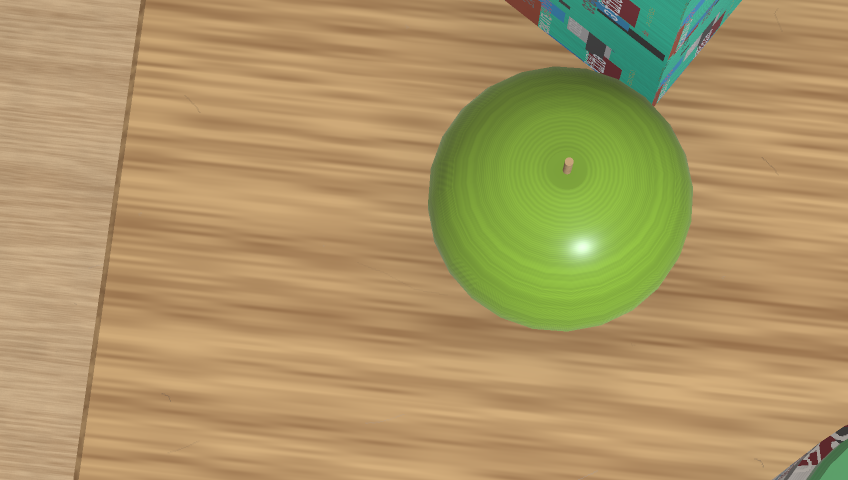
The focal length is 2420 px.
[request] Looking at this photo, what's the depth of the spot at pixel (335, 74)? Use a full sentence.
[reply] The spot at pixel (335, 74) appears at a camera distance of 781 mm.
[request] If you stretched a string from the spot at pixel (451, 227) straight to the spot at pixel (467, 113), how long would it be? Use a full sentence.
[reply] The distance of the spot at pixel (451, 227) from the spot at pixel (467, 113) is about 35 mm.
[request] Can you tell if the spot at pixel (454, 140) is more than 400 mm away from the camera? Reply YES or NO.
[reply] YES
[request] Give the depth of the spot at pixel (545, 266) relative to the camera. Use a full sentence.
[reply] The estimated depth of the spot at pixel (545, 266) from the camera is 702 mm.
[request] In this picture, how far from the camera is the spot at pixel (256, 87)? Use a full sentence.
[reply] The depth at the spot at pixel (256, 87) is 780 mm.
